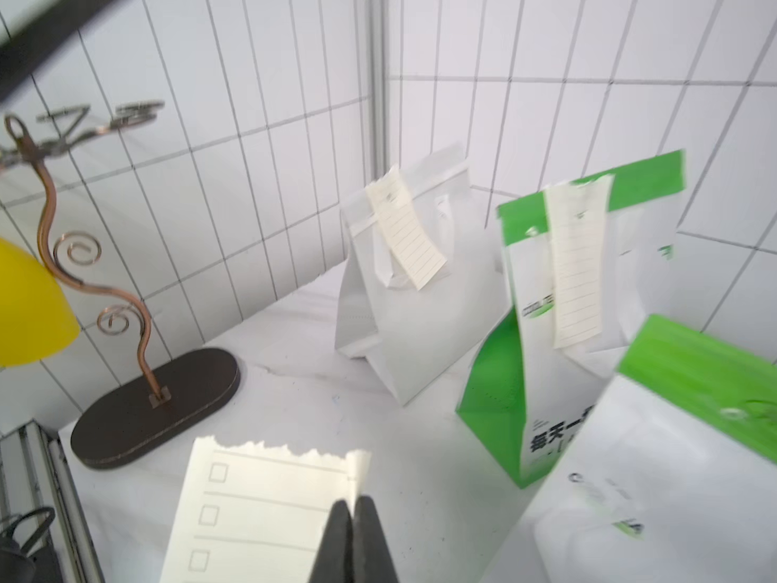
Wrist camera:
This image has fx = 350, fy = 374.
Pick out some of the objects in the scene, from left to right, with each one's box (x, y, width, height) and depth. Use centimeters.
1. white paper bag: [335, 146, 174, 259]; 44.1 cm
2. lined paper note: [367, 165, 79, 125]; 43.2 cm
3. green and white bag: [457, 151, 227, 336]; 31.9 cm
4. lined paper note: [545, 175, 68, 173]; 30.3 cm

